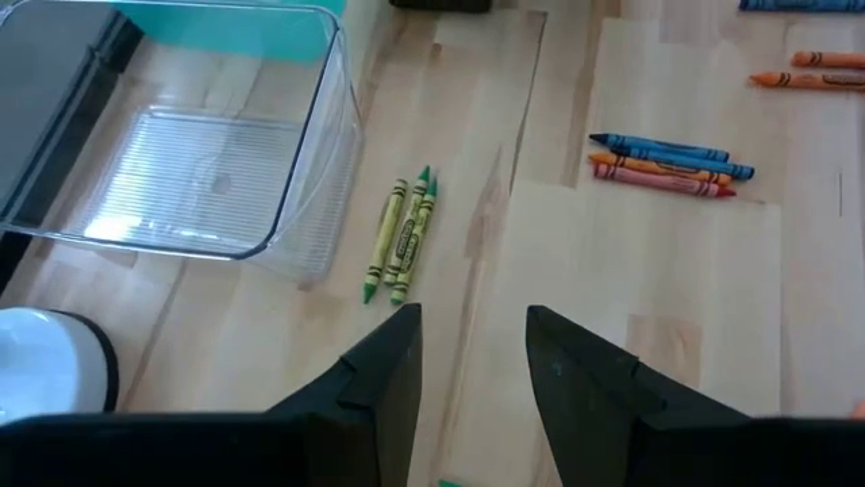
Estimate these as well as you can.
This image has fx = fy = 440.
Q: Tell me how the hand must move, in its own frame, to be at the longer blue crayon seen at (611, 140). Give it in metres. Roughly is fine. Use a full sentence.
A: The hand-frame displacement from the fingertips to the longer blue crayon seen at (611, 140) is 0.11 metres right, 0.02 metres up and 0.22 metres forward.
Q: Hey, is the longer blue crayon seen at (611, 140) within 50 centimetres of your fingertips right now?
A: yes
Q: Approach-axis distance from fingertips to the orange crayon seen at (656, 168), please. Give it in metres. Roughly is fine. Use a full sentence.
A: The remaining forward travel before the fingers are even with the orange crayon seen at (656, 168) is 0.20 metres.
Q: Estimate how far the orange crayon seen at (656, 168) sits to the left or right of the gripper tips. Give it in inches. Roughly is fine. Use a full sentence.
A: The lateral move that lines the hand up with the orange crayon seen at (656, 168) is 5 inches right.
